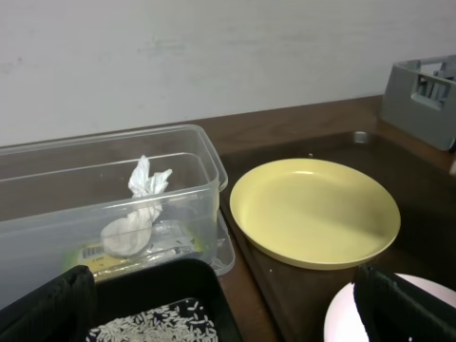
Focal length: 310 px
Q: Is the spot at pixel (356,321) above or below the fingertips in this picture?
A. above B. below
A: B. below
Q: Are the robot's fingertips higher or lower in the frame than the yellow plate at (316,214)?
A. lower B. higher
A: A. lower
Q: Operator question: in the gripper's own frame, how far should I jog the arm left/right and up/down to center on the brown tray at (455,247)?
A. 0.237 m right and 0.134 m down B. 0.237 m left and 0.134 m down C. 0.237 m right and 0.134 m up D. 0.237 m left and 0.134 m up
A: A. 0.237 m right and 0.134 m down
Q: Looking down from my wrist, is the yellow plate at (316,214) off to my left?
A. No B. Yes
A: A. No
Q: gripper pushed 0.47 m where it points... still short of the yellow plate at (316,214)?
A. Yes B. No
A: B. No
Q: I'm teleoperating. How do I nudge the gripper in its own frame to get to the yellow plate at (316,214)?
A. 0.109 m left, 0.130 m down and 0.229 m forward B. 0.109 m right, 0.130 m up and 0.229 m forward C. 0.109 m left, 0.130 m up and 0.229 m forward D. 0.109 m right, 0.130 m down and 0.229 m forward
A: D. 0.109 m right, 0.130 m down and 0.229 m forward
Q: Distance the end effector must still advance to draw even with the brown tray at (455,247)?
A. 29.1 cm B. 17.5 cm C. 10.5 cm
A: B. 17.5 cm
